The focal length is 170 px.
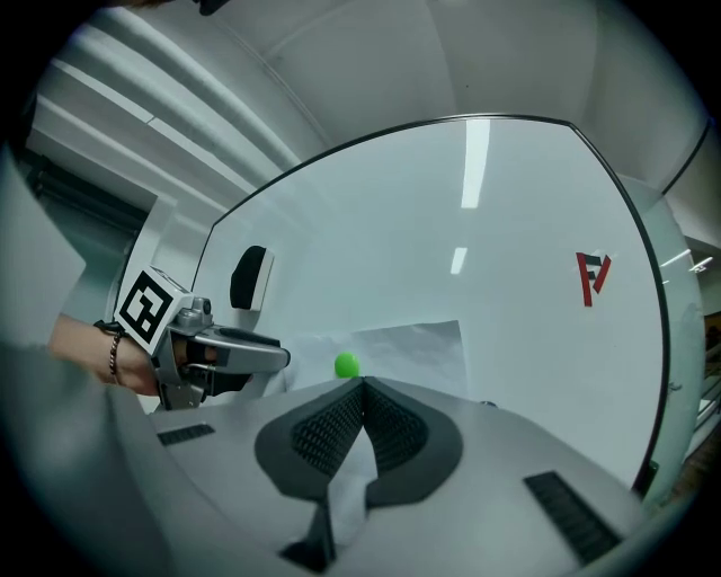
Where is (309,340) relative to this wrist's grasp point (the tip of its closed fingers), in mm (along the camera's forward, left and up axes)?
(101, 61, -13)

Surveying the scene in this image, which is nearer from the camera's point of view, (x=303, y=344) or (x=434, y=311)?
(x=434, y=311)

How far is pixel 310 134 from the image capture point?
4.084 feet

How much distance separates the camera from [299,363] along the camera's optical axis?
20.5cm

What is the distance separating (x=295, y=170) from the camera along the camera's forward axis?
0.363m

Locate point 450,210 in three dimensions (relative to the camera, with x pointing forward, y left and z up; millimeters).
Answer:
(177, -103, 92)

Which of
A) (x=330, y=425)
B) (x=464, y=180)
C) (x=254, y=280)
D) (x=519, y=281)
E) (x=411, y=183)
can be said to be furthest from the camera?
(x=254, y=280)

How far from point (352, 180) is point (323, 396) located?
0.299 metres

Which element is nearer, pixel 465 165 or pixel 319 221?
pixel 465 165

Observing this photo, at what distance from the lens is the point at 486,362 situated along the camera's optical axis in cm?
12.4

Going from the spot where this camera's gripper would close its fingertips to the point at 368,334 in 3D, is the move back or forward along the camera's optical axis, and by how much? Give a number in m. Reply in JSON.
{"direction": "forward", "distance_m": 0.071}

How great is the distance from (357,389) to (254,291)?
0.793 feet

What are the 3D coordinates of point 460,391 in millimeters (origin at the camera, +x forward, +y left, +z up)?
(126, -87, -92)

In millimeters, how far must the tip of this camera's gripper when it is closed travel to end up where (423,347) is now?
79

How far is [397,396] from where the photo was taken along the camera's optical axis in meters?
0.076

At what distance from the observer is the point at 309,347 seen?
0.671ft

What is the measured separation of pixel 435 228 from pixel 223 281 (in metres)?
0.482

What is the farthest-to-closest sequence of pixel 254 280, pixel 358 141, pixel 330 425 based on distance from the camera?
pixel 358 141, pixel 254 280, pixel 330 425

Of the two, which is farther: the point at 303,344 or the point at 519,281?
the point at 303,344

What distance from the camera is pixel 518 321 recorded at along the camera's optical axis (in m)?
0.121

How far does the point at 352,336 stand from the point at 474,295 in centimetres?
13.3

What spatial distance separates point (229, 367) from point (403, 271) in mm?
215

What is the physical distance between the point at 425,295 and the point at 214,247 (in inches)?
26.97

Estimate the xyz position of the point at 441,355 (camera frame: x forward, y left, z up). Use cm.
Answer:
(14.3, -7.2, -6.1)

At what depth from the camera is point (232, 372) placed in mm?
146

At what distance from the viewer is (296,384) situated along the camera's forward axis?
198 mm

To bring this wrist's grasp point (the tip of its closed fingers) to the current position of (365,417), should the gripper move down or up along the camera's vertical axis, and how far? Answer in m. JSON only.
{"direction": "down", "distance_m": 0.031}
